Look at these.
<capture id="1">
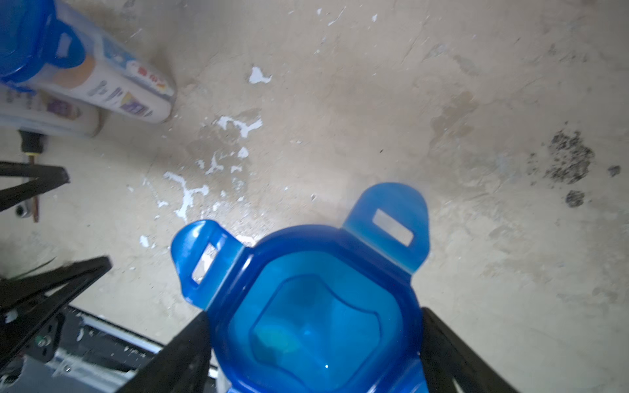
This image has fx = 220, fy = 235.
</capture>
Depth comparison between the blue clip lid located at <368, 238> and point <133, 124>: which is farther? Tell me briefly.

Looks like point <133, 124>.

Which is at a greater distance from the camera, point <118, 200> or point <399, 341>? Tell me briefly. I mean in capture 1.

Point <118, 200> is more distant.

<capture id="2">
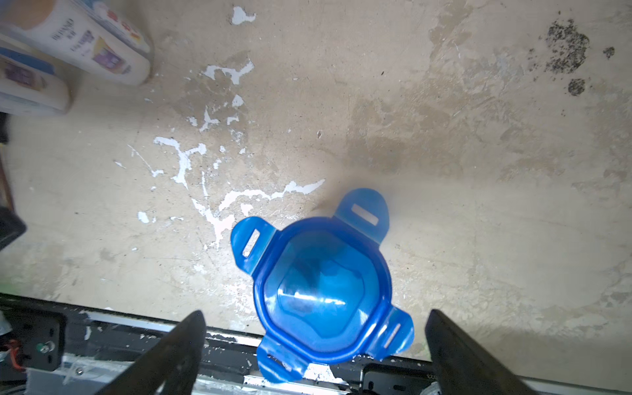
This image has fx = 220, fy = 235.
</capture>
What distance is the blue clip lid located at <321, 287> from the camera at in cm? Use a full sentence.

The camera is 13.4 cm from the blue clip lid located at <321, 287>.

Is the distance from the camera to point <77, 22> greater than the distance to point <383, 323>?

Yes.

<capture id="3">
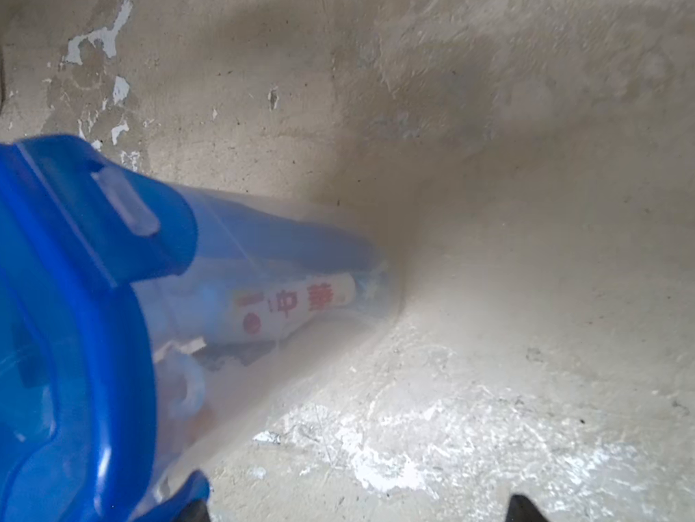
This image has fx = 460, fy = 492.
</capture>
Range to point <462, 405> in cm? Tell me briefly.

Its depth is about 19.8 cm.

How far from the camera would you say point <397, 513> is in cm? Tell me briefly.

Approximately 21.5 cm.

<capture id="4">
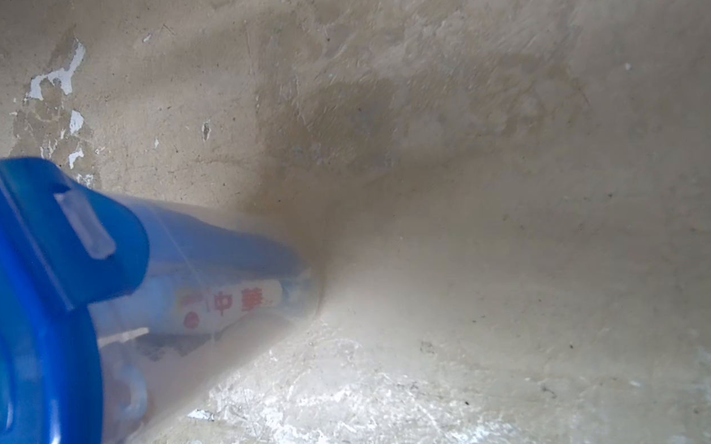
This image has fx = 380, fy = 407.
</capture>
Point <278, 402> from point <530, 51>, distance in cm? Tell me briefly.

Looks like 19.6 cm.

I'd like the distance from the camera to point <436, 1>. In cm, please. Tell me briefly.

Close to 19.0 cm.

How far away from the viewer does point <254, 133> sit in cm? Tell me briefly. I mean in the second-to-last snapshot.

Looks like 23.7 cm.

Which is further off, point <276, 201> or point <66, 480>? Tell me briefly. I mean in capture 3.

Point <276, 201>, I'd say.

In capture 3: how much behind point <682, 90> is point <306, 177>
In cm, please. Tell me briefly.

I'd say 6.8 cm.

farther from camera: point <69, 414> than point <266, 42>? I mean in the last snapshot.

No.

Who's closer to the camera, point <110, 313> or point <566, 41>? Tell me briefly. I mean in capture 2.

The nearer one is point <566, 41>.

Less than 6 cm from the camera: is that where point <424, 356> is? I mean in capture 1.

No.

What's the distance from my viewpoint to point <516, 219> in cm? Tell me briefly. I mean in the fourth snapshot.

That's 18.0 cm.

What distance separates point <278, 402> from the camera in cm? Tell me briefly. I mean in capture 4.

It's about 20.4 cm away.

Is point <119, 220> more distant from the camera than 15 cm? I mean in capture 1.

Yes.

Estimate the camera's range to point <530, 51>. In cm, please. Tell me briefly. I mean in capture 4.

It's about 18.1 cm away.

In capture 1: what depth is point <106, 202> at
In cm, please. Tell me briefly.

About 32.9 cm from the camera.

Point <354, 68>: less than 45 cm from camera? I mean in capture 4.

Yes.

